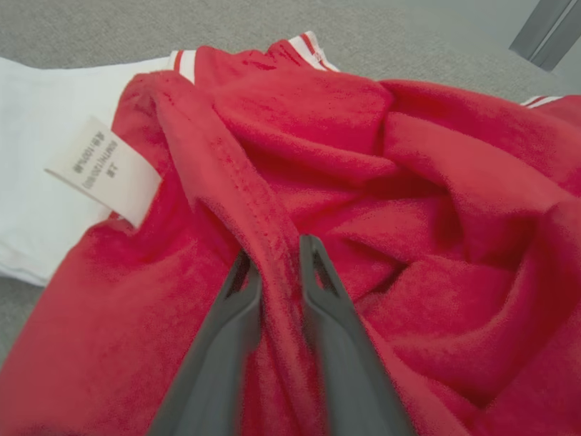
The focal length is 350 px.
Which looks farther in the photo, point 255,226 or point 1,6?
point 1,6

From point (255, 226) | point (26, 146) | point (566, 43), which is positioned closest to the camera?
point (255, 226)

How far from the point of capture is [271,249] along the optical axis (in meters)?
0.102

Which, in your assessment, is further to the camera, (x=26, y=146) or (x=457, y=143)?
(x=26, y=146)

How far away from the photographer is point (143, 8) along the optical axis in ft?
0.762

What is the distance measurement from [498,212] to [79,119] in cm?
18.7

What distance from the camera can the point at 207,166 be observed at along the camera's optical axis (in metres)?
0.113

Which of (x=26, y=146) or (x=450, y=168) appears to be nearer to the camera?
(x=450, y=168)

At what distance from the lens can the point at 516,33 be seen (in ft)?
1.770

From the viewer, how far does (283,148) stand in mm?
135

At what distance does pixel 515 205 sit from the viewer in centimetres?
10.7

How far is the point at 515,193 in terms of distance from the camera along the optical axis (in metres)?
0.109

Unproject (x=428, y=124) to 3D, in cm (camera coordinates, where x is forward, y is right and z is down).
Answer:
(13.7, 5.2, -3.6)

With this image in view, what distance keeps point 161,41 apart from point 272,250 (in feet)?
0.595

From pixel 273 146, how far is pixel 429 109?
6.6 cm

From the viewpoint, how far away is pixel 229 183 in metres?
0.112

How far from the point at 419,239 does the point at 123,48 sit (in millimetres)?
200

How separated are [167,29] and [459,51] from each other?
215 millimetres

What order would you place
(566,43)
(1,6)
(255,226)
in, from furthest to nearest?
(566,43) → (1,6) → (255,226)

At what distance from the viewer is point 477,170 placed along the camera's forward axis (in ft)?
0.383

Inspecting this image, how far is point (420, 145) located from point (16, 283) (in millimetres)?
163

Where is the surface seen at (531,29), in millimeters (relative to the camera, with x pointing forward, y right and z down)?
(525, 351, -275)

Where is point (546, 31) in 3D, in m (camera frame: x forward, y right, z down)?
(0.514, 0.366, -0.267)
